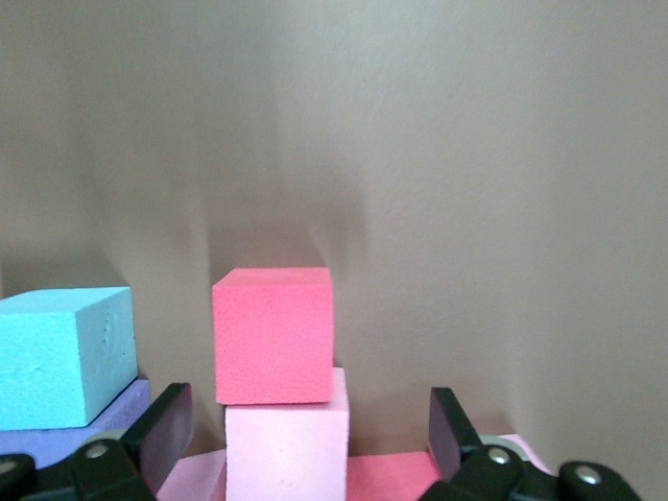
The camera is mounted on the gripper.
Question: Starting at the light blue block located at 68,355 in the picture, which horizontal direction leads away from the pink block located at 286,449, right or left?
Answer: left

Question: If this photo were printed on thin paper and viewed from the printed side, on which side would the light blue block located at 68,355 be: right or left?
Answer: left

